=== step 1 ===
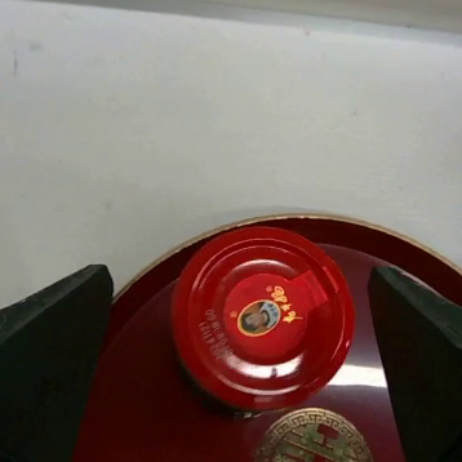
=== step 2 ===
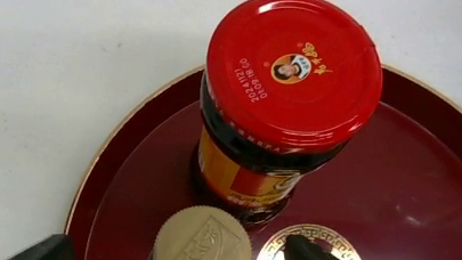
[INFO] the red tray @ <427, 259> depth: 28.5 cm
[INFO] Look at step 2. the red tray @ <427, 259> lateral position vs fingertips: right 15.8 cm
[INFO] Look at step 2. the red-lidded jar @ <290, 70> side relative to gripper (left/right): right
